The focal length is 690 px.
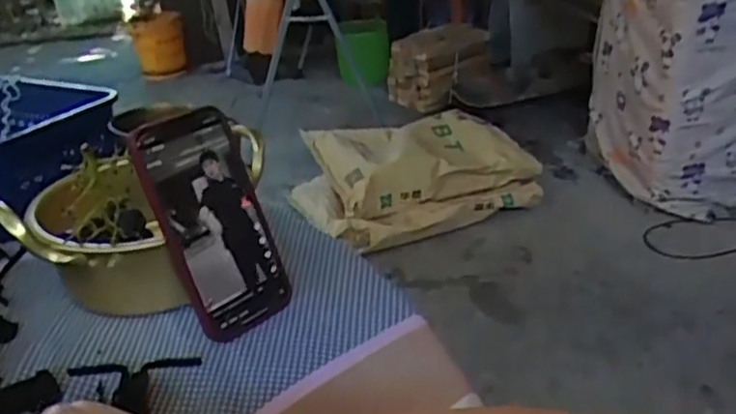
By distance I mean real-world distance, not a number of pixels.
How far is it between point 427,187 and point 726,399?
105.3 centimetres

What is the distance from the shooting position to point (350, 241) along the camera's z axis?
85.47 inches

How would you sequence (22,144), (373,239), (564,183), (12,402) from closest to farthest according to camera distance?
(12,402), (22,144), (373,239), (564,183)

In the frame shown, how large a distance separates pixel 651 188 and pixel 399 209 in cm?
89.4

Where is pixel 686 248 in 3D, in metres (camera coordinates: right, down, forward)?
(0.989, 0.128, 2.141)

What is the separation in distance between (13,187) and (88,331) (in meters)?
0.224

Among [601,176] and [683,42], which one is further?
[601,176]

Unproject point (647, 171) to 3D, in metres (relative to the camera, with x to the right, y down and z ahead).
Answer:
(0.981, -0.124, 2.416)

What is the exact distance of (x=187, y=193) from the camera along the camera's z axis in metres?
0.488

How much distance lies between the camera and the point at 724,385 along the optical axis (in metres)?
1.616

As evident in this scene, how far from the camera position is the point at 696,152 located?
2.287 m

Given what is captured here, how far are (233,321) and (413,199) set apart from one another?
182.9cm

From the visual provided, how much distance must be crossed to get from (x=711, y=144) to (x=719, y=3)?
0.495 meters

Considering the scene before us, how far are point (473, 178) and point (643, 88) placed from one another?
2.075 ft

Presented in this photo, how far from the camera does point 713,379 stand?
1623 millimetres

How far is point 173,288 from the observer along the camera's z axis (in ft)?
1.732

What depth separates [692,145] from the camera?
89.51 inches

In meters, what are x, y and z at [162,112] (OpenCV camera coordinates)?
(-0.207, -0.095, 0.694)

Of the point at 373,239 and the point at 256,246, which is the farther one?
the point at 373,239

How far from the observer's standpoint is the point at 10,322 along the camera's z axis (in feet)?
1.717

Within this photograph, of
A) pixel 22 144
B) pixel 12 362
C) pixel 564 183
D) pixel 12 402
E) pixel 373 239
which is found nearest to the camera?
pixel 12 402

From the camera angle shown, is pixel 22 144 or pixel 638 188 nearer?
pixel 22 144

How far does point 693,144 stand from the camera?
226.9cm
